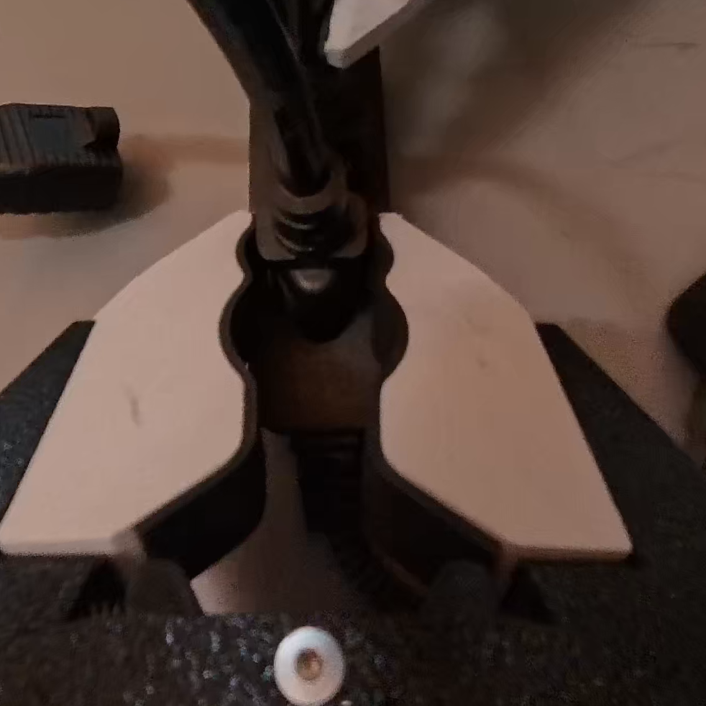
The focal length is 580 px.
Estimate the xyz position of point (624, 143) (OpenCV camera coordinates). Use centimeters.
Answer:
(8.4, -6.7, 17.9)

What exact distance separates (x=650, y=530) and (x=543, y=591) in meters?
0.01

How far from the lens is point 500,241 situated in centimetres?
17.4

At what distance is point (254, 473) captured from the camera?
0.07 metres

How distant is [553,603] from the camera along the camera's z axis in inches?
2.50

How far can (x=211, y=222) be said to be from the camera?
175 mm

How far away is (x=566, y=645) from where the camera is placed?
0.06 metres

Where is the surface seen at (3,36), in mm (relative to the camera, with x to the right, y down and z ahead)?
(-126, -114, 185)

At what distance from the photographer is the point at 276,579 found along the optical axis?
160mm

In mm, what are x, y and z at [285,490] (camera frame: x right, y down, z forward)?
(-19, 36, 164)

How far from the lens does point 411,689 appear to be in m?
0.05

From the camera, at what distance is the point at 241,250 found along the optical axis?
0.11 meters

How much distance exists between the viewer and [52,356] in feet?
0.28
